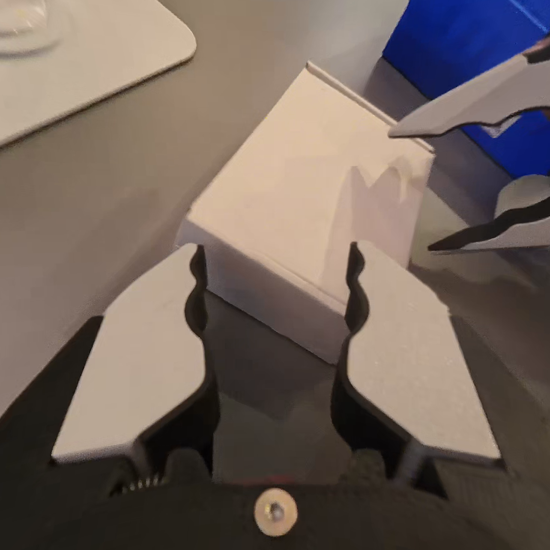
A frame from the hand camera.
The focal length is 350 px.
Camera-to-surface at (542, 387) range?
9.9 inches.
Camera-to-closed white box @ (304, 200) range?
6.8 inches.
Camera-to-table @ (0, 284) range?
6.2 inches.
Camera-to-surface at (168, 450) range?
2.7 inches.
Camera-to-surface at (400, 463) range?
2.5 inches.
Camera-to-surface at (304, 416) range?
7.1 inches.
